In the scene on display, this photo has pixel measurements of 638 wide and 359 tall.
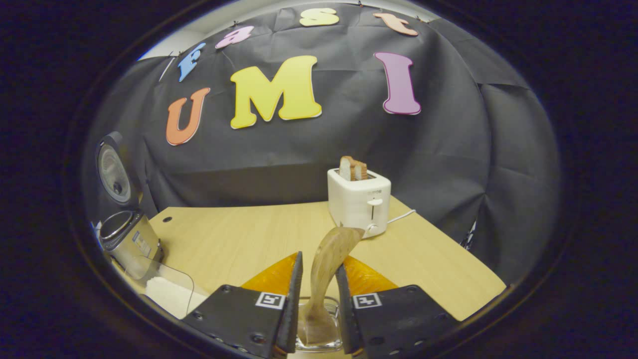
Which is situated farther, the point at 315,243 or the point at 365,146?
the point at 365,146

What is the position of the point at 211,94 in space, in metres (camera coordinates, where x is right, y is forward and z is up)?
(-0.460, 0.481, 0.500)

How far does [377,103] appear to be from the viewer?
45.9 centimetres

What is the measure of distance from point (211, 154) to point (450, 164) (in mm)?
1005

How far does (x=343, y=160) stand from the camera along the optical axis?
1.597 ft

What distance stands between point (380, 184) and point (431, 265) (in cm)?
25.1

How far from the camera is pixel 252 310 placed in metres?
0.054

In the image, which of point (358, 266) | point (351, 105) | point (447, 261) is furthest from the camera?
point (351, 105)

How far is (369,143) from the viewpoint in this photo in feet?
1.745

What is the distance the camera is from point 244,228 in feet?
1.615

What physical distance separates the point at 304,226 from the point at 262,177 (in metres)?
0.265

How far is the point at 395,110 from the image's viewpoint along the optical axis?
46.3 centimetres

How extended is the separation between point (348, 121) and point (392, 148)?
7.72 inches

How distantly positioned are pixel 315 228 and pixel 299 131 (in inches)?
14.40

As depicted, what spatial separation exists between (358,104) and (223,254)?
0.661 metres

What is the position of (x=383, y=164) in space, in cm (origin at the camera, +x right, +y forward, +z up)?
(25.3, 57.4, 13.0)

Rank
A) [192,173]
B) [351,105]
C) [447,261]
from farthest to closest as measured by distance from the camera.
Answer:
[192,173] → [351,105] → [447,261]

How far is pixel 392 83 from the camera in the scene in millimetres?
411

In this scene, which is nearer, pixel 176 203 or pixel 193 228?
pixel 193 228

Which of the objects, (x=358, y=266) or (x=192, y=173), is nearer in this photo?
(x=358, y=266)

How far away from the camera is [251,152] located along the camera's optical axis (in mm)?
560

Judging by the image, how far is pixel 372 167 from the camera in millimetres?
580

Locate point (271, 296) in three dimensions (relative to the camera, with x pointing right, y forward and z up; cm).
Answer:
(-2.3, 6.8, -6.1)
